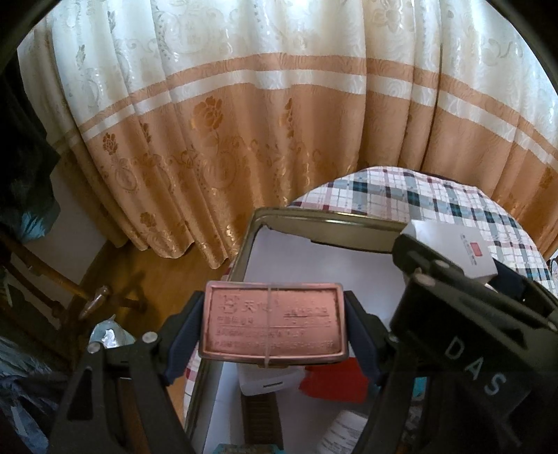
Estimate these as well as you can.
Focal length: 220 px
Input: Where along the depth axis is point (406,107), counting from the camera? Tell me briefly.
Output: It's 25.7 centimeters away.
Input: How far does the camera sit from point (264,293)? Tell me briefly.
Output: Depth: 10.3 centimeters.
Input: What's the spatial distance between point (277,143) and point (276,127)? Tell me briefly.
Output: I get 3.1 centimeters.
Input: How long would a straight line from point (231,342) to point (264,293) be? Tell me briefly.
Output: Roughly 2.9 centimeters.
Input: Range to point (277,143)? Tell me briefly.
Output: Around 36.0 centimeters.
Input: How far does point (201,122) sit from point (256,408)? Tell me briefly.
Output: Best guess: 47.8 centimeters.
